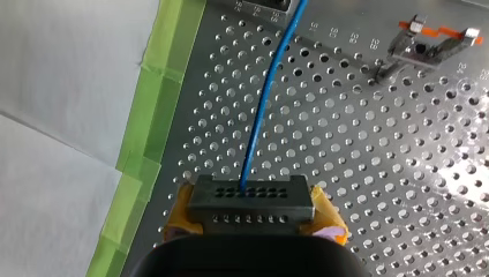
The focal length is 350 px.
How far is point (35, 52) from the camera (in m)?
0.414
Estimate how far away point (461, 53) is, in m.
0.316
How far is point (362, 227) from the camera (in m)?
0.346
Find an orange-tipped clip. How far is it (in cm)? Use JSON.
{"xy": [428, 31], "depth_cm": 17.6}
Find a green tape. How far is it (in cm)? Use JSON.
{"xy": [175, 27], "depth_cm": 37.1}
